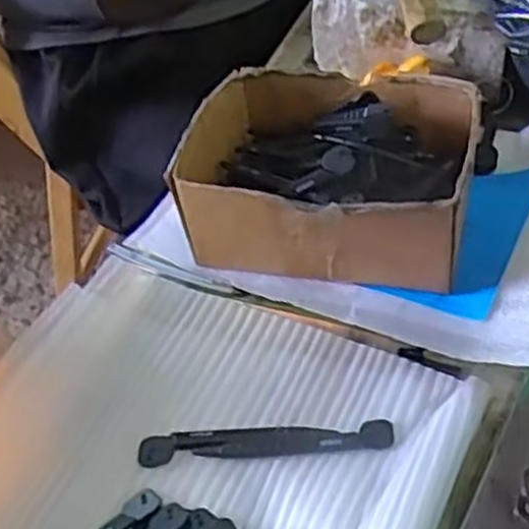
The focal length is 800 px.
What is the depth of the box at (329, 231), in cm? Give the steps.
Edge pixels: (164, 177), (470, 177)
True size ≈ 18.3 cm
Apparent size = 470 - 164 = 306 px
Depth = focal length · true size / apparent size = 800 · 18.3 / 306 = 47.8 cm
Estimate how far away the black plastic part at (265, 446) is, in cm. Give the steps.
Edge pixels: (137, 451), (394, 430)
True size ≈ 13.1 cm
Apparent size = √((394 - 137)² + (451 - 430)²) = 258 px
Depth = focal length · true size / apparent size = 800 · 13.1 / 258 = 40.6 cm
